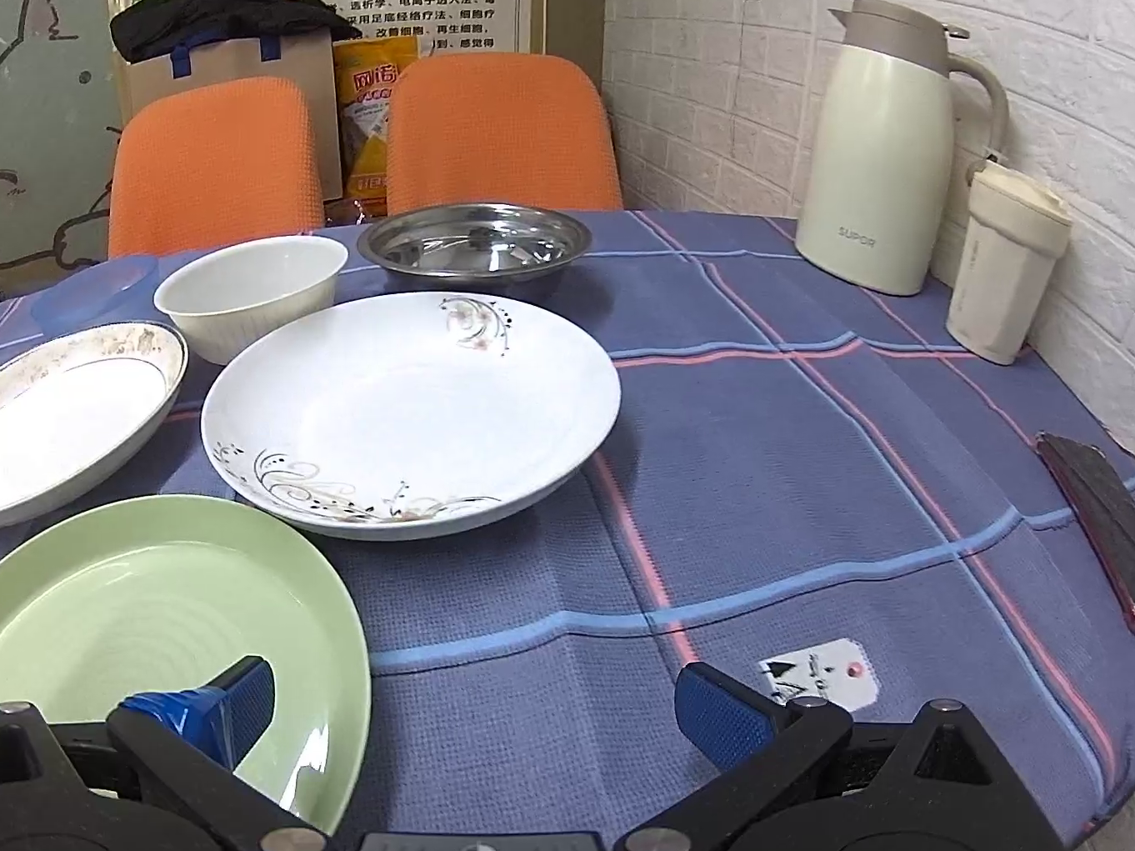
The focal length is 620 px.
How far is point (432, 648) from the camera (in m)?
0.190
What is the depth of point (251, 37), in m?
0.832
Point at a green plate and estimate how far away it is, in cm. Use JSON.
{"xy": [150, 603], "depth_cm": 19.8}
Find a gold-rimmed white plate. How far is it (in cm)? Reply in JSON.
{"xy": [50, 419], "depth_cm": 28.3}
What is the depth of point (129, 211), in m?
0.761
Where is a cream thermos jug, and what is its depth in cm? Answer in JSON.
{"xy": [887, 148], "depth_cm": 34.5}
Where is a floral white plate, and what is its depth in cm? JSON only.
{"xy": [412, 411], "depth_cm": 27.8}
